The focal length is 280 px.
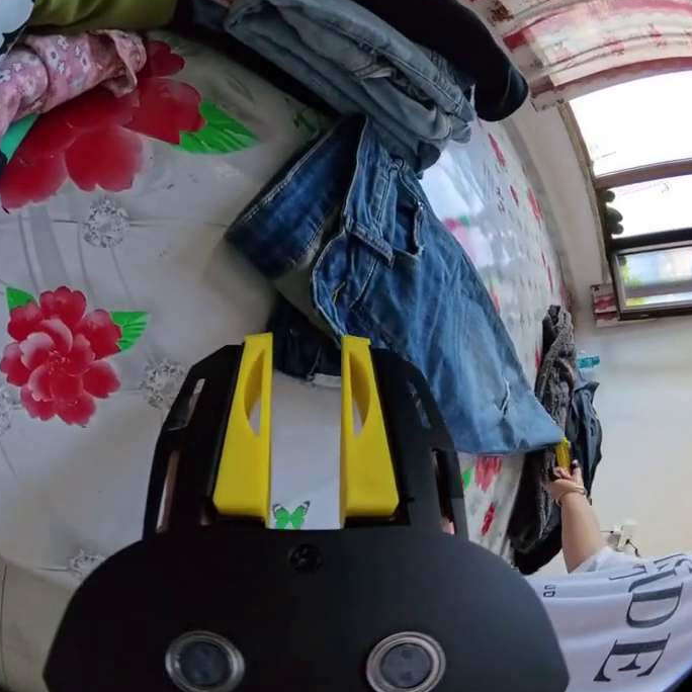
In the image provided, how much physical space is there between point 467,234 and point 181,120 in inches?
20.43

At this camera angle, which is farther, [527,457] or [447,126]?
[527,457]

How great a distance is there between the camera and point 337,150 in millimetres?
236

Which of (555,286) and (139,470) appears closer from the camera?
(139,470)

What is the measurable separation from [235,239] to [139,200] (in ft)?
0.256

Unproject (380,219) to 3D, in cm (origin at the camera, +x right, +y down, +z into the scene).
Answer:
(3.6, -12.2, 25.9)

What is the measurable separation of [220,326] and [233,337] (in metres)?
0.013

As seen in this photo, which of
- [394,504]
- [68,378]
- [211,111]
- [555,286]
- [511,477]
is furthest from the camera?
[555,286]

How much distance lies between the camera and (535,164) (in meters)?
1.337

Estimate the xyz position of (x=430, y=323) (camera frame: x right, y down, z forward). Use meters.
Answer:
(0.097, -0.026, 0.319)

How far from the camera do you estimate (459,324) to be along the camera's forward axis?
39.0 centimetres

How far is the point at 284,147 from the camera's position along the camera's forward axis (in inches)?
9.23

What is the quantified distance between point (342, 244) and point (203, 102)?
0.185 m

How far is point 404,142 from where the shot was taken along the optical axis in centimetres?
29.5

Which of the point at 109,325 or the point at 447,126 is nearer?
the point at 109,325

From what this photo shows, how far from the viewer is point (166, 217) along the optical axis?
164 mm

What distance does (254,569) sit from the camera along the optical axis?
1.70 inches

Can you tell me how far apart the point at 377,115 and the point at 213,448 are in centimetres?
34.5

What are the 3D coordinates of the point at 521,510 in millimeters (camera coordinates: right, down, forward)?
(579, 523, 739)

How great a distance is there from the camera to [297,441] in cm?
23.6

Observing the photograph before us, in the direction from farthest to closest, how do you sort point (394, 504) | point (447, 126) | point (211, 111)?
point (447, 126) > point (211, 111) > point (394, 504)

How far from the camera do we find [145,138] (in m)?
0.145

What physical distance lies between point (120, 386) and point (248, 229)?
0.459 feet
